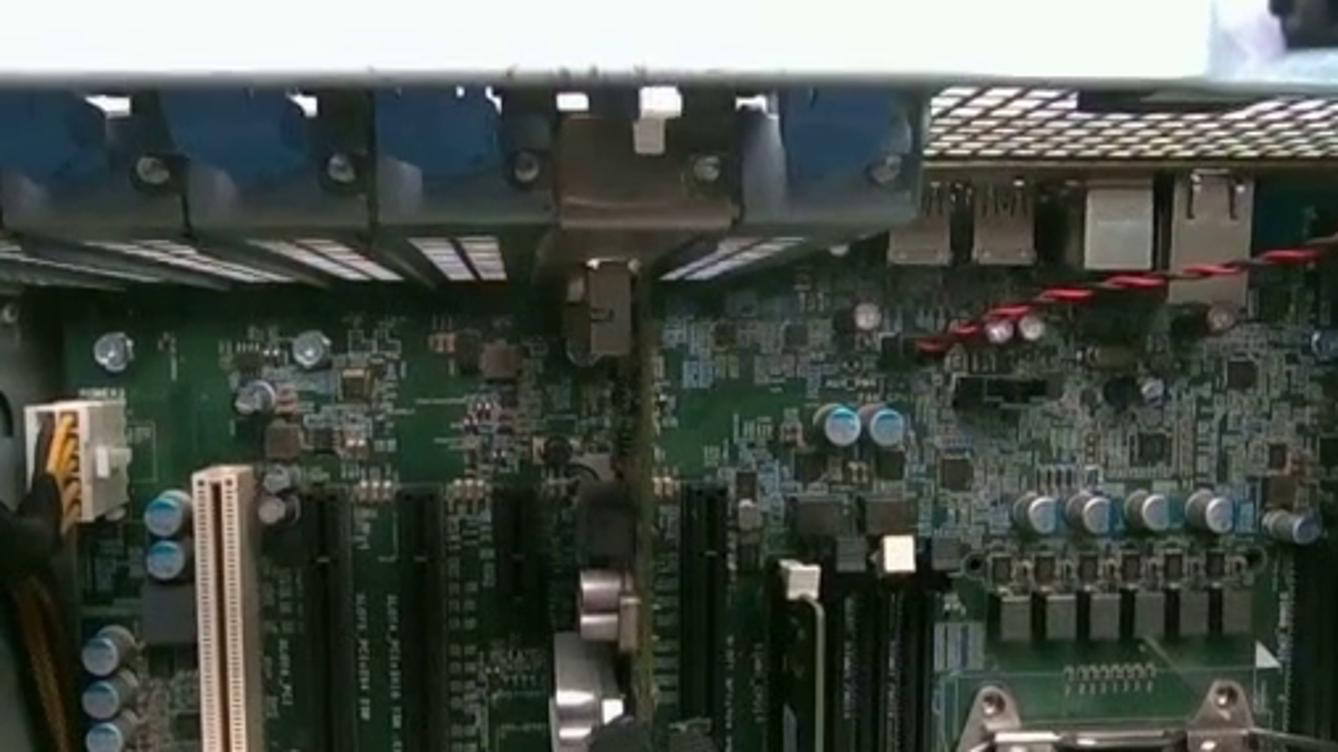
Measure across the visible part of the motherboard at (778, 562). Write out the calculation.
Real size ≈ 27.4 cm
Edges: (81, 549), (1294, 572)
Size in the image = √((1294 − 81)² + (572 − 549)²) = 1213 px
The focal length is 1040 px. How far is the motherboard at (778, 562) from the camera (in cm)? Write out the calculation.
Distance from the camera = focal length × real size / size in the image = 1040 × 27.4 / 1213 = 23.5 cm
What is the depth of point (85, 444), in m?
0.199
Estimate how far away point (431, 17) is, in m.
0.073
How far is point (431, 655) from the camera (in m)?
0.229
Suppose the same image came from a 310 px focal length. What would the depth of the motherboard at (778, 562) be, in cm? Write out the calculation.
Distance from the camera = focal length × real size / size in the image = 310 × 27.4 / 1213 = 7.0 cm
